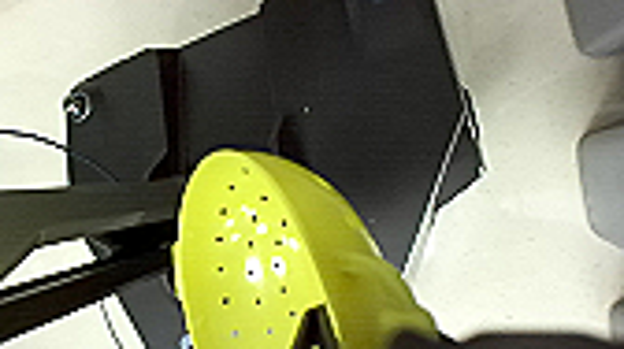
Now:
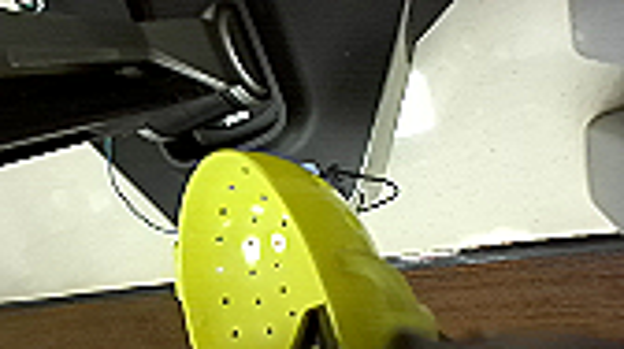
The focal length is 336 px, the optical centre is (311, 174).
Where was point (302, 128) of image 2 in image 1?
hidden
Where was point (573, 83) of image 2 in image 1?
[590, 260]
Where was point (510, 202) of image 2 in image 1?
out of view
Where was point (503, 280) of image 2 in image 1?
out of view
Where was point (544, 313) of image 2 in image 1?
out of view
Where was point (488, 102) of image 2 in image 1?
[502, 264]
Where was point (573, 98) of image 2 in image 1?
[591, 276]
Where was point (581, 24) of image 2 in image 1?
[594, 207]
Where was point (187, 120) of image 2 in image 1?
hidden
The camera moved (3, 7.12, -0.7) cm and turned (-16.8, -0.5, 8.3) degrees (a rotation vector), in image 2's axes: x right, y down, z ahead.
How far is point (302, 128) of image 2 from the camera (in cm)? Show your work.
Same point in image 1: hidden, so can't triangulate
Depth by eye ≈ 43.9 cm
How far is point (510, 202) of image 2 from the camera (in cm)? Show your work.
Same point in image 1: out of view, so can't triangulate
Depth by eye ≈ 71.0 cm
